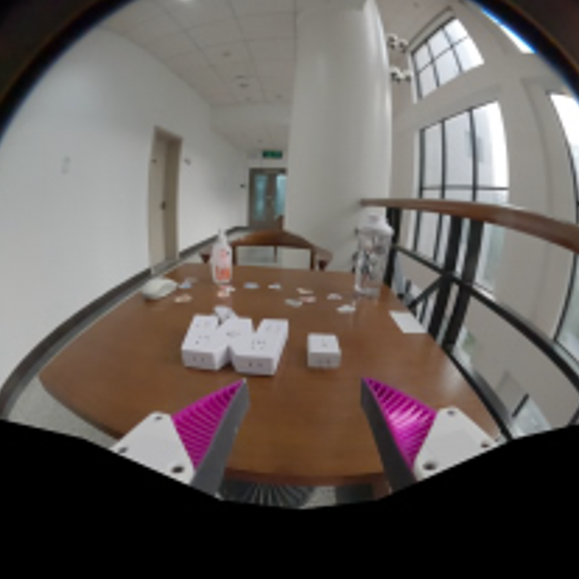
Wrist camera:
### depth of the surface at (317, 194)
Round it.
5 ft

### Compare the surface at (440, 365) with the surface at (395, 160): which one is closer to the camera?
the surface at (440, 365)

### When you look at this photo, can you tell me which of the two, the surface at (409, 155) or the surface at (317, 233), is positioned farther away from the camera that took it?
the surface at (409, 155)

